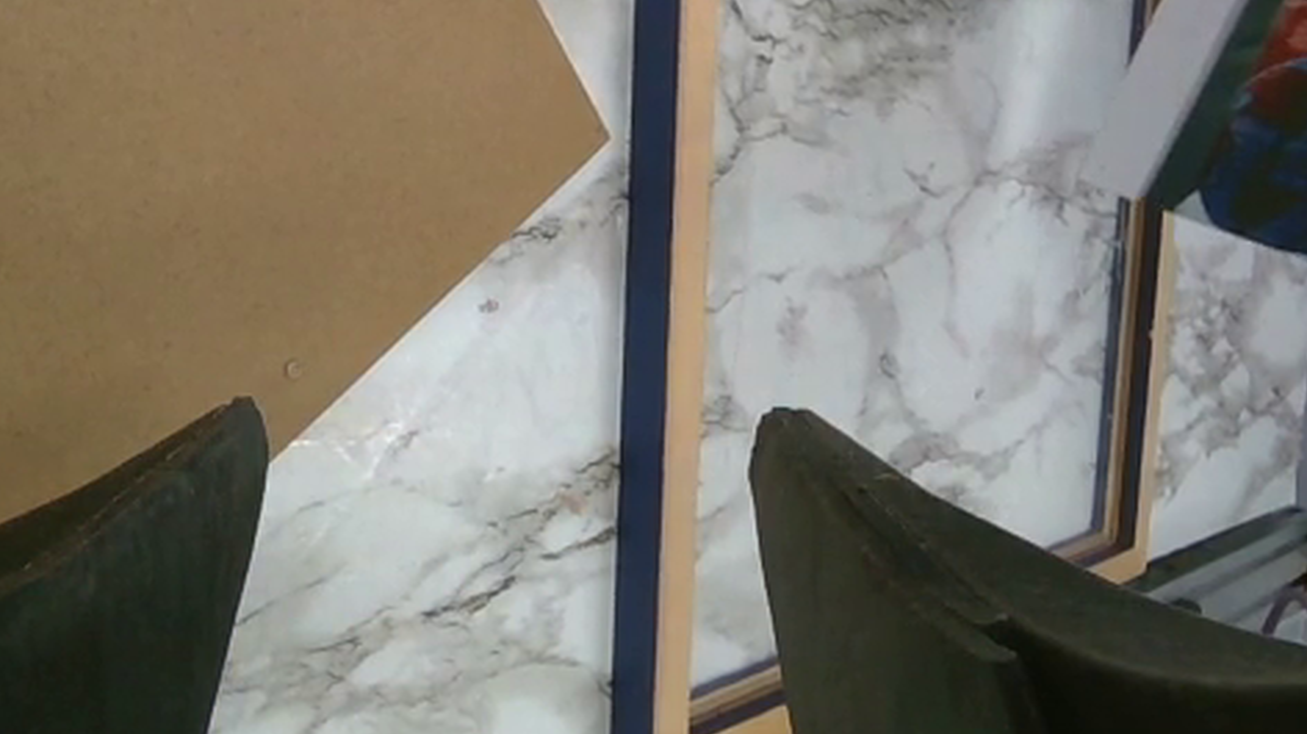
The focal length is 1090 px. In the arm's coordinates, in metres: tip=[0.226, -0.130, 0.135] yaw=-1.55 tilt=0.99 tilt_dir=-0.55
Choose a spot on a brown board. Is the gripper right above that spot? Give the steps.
Brown board: at (120, 65)
Going straight down, the gripper lands at: (197, 347)
Gap right in the picture ≈ -0.015 m
Gap up in the picture ≈ 0.060 m
Picture right, in the arm's axes = (cos(yaw), sin(yaw)) = (cos(-1.55), sin(-1.55)) = (0.021, -1.000)
Picture up, in the arm's axes = (-sin(yaw), cos(yaw)) = (1.000, 0.021)
Move = gap right × picture right + gap up × picture up = -0.015 × (0.021, -1.000) + 0.060 × (1.000, 0.021) = (0.060, 0.016) m
Goal = tip + move = (0.226, -0.130) + (0.060, 0.016) = (0.286, -0.114) m
Distance to move = √(0.060² + 0.016²) = 0.062 m
Lined up (within 0.02 m)? 0.062 ≥ 0.02, so no
